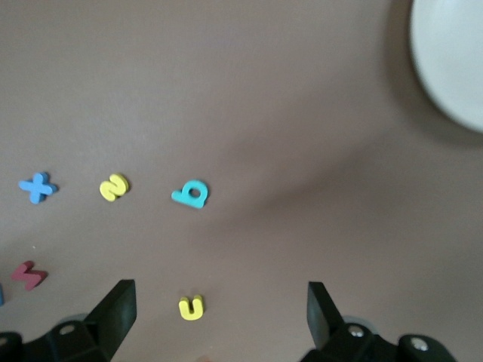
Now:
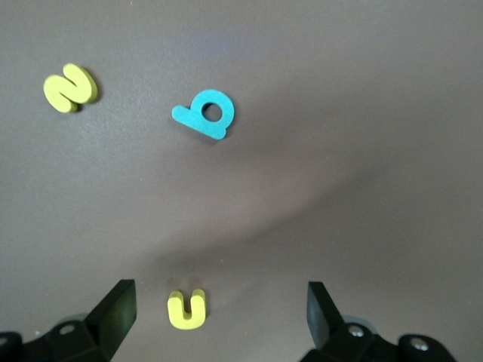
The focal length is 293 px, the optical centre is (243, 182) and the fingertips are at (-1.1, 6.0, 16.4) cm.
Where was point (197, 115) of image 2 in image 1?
[186, 195]
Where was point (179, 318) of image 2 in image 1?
[187, 313]
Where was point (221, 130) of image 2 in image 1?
[200, 202]
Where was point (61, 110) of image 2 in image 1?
[109, 199]
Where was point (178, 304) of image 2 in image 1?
[185, 304]
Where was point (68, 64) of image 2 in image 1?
[112, 175]
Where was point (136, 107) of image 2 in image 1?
[151, 194]
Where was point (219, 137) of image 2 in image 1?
[199, 207]
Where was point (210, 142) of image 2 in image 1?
[194, 209]
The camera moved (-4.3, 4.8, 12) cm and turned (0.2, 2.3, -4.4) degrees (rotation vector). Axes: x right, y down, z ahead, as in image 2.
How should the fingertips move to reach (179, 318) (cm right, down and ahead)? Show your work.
Match in image 1: (187, 313)
Lens distortion: small, but the parallax is too slight for a reliable depth
Depth: about 18.3 cm
Right of the camera = (x - centre x) * depth / focal length = (179 - 243) * 18.3 / 293 = -4.0 cm
Down from the camera = (y - centre y) * depth / focal length = (318 - 182) * 18.3 / 293 = 8.5 cm
Offset = (right, down, depth) - fingertips = (-4.0, 8.5, 18.3) - (-1.1, 6.0, 16.4) = (-2.9, 2.5, 1.9) cm
Between the fingers? no
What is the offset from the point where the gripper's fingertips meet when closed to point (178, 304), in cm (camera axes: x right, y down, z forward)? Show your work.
Match in image 1: (185, 304)
Lens distortion: small, but the parallax is too slight for a reliable depth
Depth: about 18.2 cm
Right of the camera = (x - centre x) * depth / focal length = (178 - 243) * 18.2 / 293 = -4.0 cm
Down from the camera = (y - centre y) * depth / focal length = (304 - 182) * 18.2 / 293 = 7.6 cm
Offset = (right, down, depth) - fingertips = (-4.0, 7.6, 18.2) - (-1.1, 6.0, 16.4) = (-2.9, 1.6, 1.8) cm
Between the fingers? no
